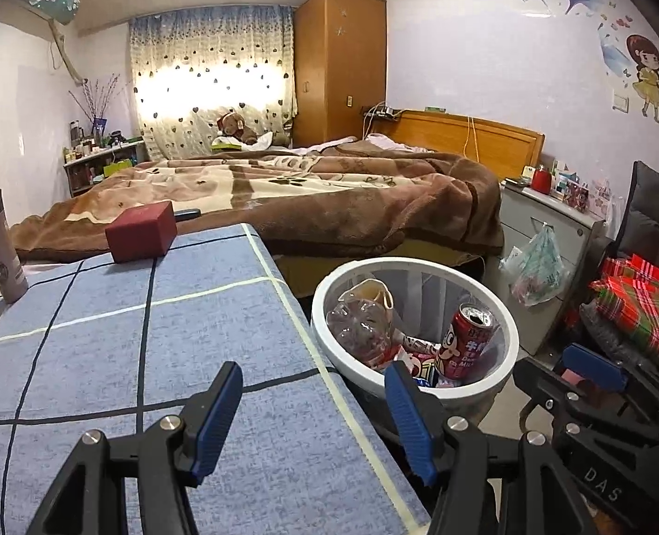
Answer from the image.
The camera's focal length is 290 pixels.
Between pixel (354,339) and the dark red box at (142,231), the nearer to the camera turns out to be pixel (354,339).
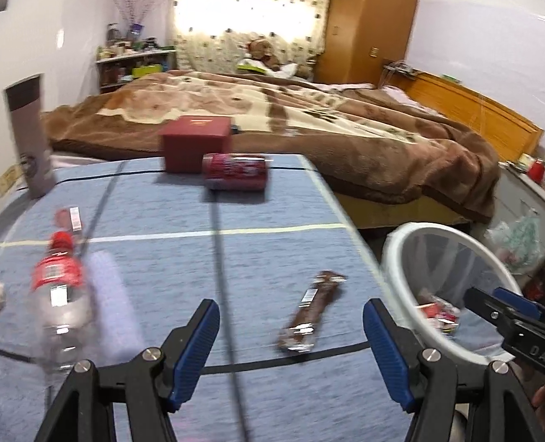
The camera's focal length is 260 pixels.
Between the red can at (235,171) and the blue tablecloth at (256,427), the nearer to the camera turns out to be the blue tablecloth.
